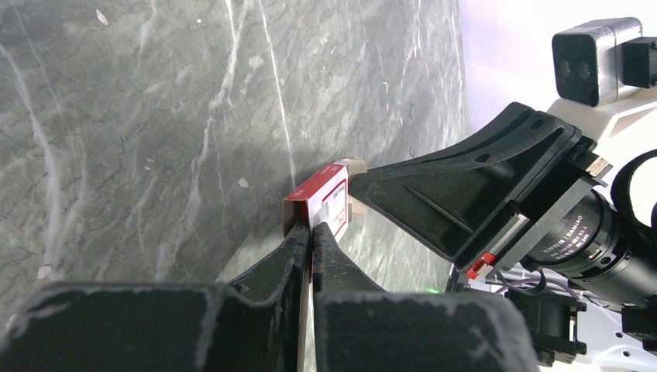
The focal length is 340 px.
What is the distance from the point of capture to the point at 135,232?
0.110 meters

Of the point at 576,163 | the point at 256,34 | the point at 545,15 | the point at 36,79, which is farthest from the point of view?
the point at 545,15

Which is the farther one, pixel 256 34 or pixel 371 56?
pixel 371 56

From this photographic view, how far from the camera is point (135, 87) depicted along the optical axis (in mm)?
107

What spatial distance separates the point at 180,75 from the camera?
120 millimetres

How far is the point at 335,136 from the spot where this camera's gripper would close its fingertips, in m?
0.077

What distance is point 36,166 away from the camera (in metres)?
0.087

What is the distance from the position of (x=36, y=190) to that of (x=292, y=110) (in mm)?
111

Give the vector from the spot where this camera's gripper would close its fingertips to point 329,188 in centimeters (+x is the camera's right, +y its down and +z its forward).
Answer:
(0.7, -1.7, 0.8)

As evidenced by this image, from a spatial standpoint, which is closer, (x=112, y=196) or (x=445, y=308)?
(x=445, y=308)

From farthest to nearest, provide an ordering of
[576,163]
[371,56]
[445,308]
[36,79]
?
[371,56] > [576,163] > [36,79] > [445,308]

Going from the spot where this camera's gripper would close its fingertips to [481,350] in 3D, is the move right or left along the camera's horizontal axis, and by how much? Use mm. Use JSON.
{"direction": "right", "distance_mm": 20}

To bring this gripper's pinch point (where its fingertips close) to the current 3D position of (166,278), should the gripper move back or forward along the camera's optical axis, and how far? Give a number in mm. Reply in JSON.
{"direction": "back", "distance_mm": 29}

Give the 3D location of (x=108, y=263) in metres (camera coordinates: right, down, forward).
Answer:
(-0.068, 0.024, 0.104)

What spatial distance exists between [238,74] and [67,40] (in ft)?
0.200

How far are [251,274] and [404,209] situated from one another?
140 millimetres

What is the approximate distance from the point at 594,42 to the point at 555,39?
0.114 feet

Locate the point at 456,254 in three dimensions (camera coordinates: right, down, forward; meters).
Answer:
(0.079, 0.041, 0.204)

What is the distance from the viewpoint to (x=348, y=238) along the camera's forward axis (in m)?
0.229

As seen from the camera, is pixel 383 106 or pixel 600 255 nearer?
pixel 600 255

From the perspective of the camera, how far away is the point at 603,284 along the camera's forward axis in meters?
0.210

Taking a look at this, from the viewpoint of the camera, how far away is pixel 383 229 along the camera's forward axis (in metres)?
0.277

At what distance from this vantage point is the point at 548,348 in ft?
1.241

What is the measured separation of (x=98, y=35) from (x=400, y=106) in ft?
0.775

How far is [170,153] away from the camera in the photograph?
11.8 centimetres

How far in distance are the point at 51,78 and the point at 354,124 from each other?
16.6 centimetres

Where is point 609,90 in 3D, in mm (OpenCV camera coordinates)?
(151, -52, 177)
